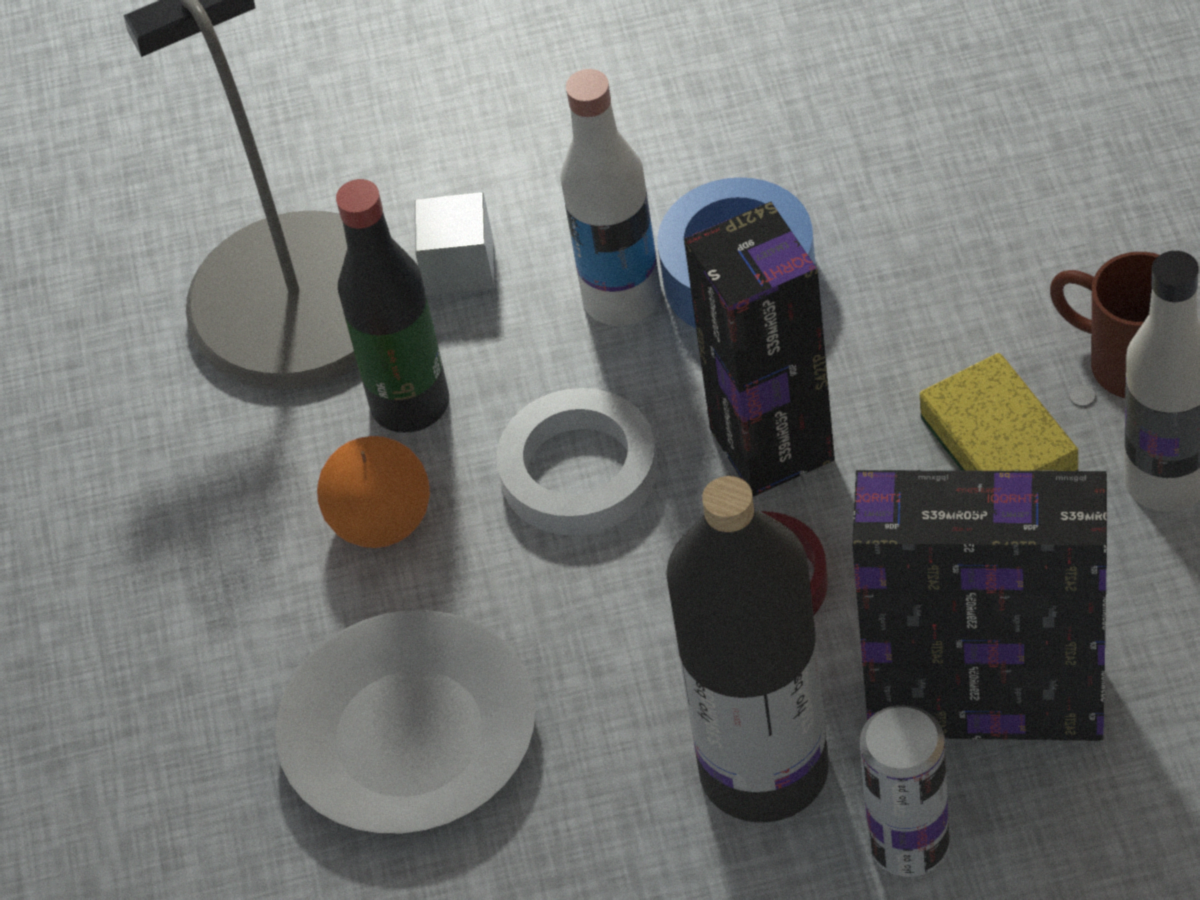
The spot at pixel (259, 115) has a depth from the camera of 2.7 meters.
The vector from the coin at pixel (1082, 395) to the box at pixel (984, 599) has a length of 0.3 meters.
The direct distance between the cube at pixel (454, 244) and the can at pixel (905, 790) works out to 0.6 meters.
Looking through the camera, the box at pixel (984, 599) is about 2.1 meters away.
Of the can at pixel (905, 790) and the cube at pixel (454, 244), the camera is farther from the cube.
